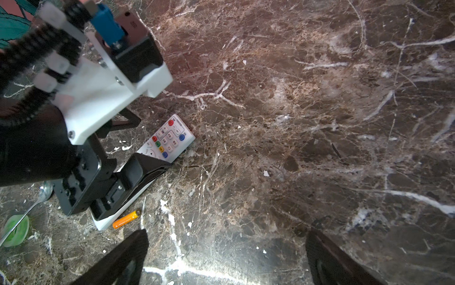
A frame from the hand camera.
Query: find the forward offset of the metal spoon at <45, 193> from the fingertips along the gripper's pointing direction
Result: 16.8 cm
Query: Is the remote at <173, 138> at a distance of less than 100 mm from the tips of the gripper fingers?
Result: no
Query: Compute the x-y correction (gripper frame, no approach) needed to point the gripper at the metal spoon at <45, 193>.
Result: left by 32.9 cm, then down by 11.4 cm
